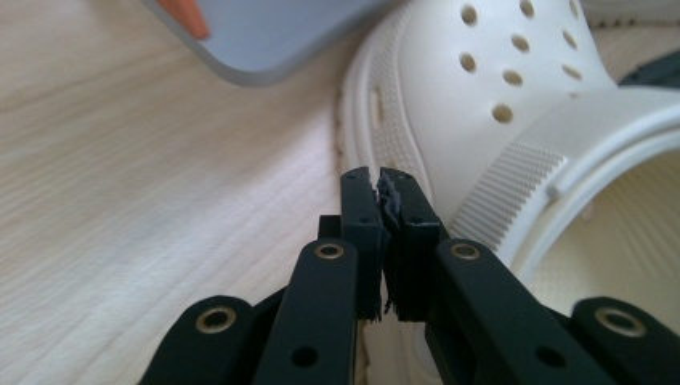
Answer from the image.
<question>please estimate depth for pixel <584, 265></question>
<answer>182 millimetres</answer>
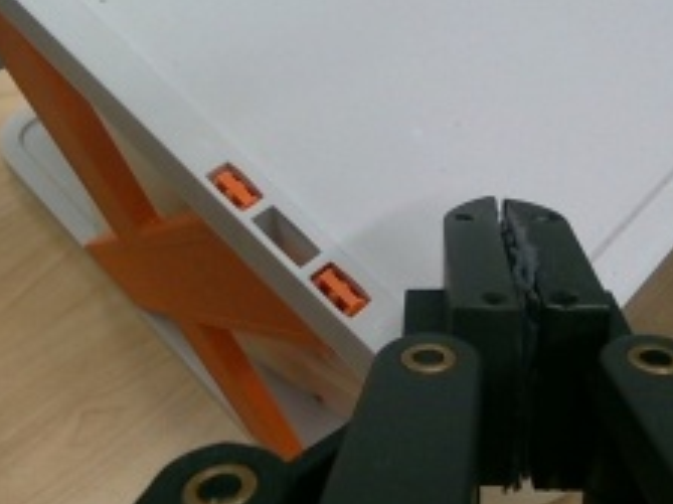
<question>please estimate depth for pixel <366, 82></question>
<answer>134 millimetres</answer>
